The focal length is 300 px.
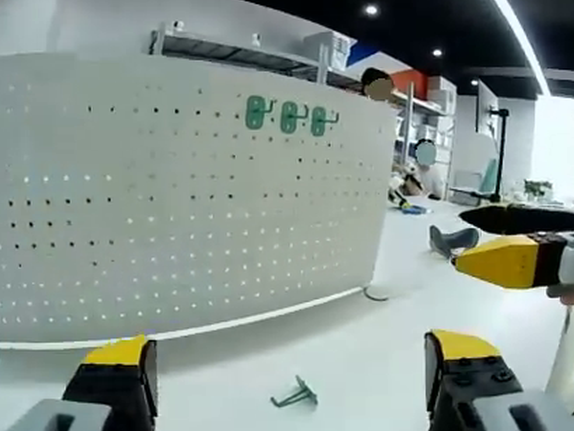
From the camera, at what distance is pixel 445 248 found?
0.78 meters

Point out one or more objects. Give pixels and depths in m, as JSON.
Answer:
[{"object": "small green hook assembly", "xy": [297, 395], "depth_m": 0.298}, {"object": "upright white pegboard", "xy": [153, 195], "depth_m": 0.322}]

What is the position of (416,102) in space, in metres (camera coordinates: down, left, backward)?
(-1.493, -1.745, -3.499)

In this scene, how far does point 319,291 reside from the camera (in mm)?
518

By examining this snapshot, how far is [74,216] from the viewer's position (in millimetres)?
274

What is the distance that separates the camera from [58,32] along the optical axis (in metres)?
1.60

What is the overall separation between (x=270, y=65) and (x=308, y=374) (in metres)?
2.87

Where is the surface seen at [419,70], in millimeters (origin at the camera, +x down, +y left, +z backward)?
(-2497, -2320, -4347)

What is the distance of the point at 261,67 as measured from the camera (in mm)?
2799

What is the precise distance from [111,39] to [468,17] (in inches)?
155.53

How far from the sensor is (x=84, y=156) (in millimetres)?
265

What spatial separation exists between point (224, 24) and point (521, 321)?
3.17 m

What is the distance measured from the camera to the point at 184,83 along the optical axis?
304mm

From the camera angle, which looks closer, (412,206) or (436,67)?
(412,206)

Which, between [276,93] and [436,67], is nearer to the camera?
[276,93]

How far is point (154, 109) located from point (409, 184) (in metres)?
1.77

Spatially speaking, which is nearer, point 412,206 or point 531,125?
point 412,206

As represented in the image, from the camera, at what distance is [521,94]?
4018mm
